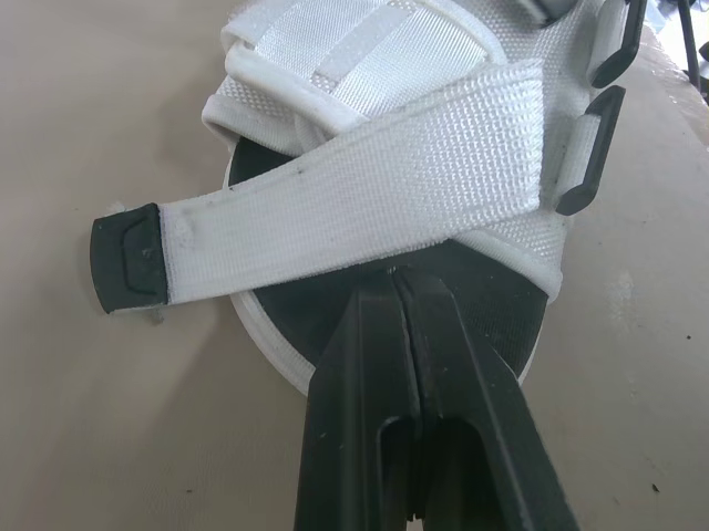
### How long is the white strap seen at (447,165) physically? No need to be exact.
Around 89 millimetres, longest side.

### Give me the width of the white strap seen at (447,165), please. No need to be exact.
I'd say 27 millimetres.

